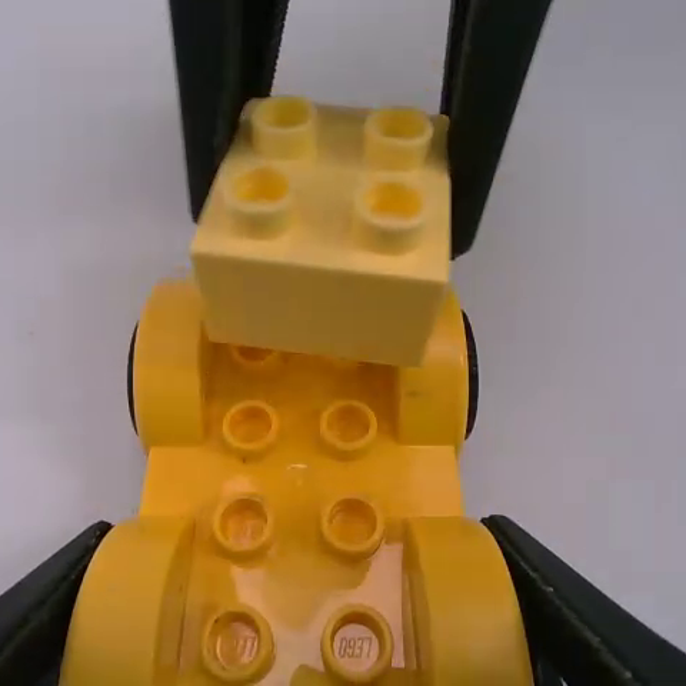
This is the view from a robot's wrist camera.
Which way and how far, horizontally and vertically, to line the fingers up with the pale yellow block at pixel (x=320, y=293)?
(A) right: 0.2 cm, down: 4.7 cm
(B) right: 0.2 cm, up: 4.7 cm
B
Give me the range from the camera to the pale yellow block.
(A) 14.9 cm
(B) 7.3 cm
B
